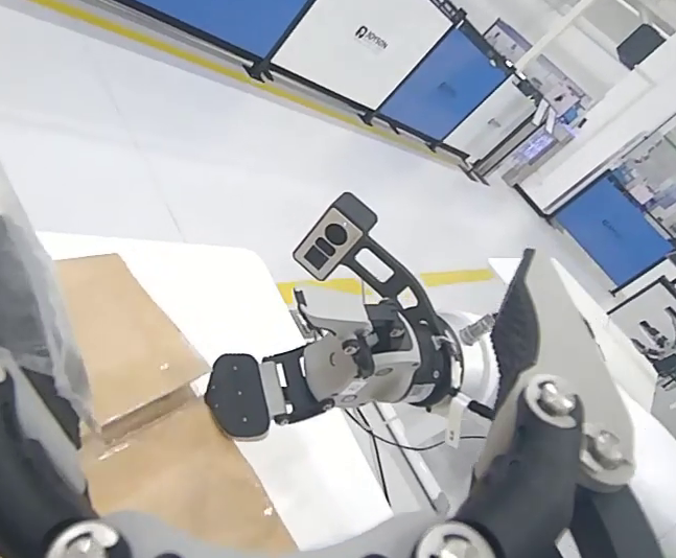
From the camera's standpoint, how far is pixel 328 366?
335 millimetres

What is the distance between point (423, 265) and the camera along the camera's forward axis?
9.972ft

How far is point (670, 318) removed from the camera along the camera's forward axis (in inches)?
97.63

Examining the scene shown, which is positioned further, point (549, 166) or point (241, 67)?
point (549, 166)

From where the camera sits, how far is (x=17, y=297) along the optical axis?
85mm

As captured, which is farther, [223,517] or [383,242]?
[383,242]

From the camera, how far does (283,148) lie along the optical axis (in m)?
2.691

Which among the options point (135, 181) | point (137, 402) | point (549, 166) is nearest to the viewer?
point (137, 402)

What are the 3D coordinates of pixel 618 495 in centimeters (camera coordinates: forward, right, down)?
(8.6, 4.4, 3.4)

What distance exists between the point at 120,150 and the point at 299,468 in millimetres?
1486

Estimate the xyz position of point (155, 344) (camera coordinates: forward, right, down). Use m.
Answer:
(0.320, -0.119, 0.043)

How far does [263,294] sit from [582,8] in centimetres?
595.4

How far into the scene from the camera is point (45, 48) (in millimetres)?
1705

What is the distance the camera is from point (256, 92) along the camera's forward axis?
2.891 meters

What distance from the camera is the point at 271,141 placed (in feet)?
8.617

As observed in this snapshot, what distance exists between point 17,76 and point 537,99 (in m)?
4.794

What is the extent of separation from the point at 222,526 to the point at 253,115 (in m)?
2.651

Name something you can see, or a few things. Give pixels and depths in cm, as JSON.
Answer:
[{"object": "box", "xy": [180, 450], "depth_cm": 29.9}]
